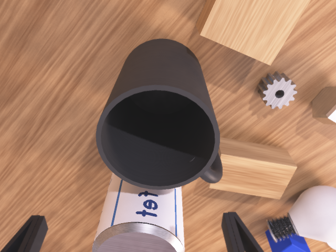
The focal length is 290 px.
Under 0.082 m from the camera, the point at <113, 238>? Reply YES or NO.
NO.
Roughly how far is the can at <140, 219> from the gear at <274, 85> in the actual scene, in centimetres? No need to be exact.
It comes to 16 cm.
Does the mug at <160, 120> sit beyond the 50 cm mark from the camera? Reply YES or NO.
NO.
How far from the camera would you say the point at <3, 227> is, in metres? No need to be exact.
Close to 0.36 m.
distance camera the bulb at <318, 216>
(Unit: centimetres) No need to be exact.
The depth is 28 cm.
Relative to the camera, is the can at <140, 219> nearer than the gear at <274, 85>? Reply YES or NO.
YES.
